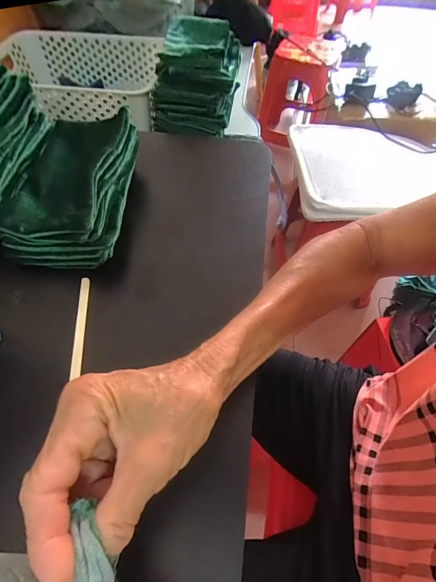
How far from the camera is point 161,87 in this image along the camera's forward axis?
1.628 feet

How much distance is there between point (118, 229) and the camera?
1.037 ft

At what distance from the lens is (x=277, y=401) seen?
422 mm

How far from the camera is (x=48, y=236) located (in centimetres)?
29.4

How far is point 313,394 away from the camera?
1.435 ft

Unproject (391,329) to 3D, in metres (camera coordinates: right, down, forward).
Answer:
(0.400, 0.090, 0.748)

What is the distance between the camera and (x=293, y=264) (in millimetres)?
276

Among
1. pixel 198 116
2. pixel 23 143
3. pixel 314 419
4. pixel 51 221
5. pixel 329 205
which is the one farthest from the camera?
pixel 329 205

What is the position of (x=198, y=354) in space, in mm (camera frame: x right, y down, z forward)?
(-12, 39, 201)

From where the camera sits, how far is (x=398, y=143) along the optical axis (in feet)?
3.566

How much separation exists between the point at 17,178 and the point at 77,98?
10.38 inches

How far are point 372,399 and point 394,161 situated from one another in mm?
1118

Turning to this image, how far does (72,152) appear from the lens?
35.7cm

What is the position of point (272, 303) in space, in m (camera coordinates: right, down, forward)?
(0.041, 0.010, 0.242)

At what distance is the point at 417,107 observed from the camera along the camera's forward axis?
0.991m

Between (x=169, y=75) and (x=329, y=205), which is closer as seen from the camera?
(x=169, y=75)

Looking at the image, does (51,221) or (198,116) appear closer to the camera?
(51,221)

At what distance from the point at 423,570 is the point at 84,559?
0.240m

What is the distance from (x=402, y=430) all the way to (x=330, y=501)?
0.125 metres

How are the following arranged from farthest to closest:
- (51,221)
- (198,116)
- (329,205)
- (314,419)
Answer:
1. (329,205)
2. (198,116)
3. (314,419)
4. (51,221)

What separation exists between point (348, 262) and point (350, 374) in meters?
0.238

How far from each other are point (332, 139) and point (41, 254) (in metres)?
1.018

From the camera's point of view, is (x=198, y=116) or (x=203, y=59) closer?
(x=203, y=59)
